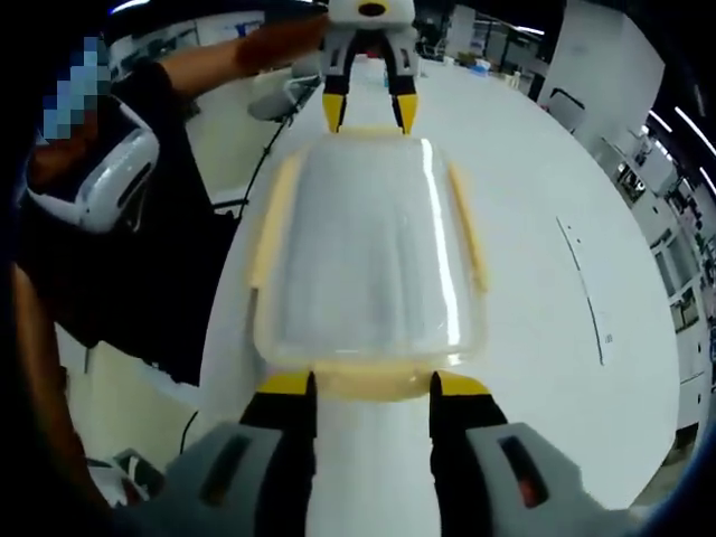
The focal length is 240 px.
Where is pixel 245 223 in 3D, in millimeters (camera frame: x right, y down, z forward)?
(-191, -76, 321)

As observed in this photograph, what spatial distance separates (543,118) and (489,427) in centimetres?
134.6

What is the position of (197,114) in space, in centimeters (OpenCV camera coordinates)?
(-254.4, -233.3, 215.9)

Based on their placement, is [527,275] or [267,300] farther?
[527,275]

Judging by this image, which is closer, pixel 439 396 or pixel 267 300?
pixel 439 396

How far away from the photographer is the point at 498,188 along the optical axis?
1.254ft

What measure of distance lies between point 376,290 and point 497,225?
248 mm

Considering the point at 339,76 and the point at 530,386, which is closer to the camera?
the point at 339,76

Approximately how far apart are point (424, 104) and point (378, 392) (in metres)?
0.757

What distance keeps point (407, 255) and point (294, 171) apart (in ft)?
0.441

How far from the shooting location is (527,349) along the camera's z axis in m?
0.238

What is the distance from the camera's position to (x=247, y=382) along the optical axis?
214mm

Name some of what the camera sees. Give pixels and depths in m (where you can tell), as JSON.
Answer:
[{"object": "box", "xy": [364, 246]}, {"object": "end latch", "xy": [369, 380], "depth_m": 0.115}]

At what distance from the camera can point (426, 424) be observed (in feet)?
0.660

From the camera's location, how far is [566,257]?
311 mm

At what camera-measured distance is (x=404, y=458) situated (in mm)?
183

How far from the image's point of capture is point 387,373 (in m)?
0.115

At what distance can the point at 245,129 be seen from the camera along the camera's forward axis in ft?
5.763
